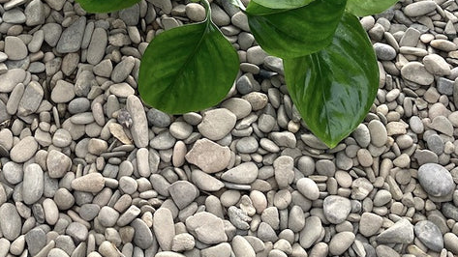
> How much is the width of the green leaf located at (335, 82), in m?
0.088 m
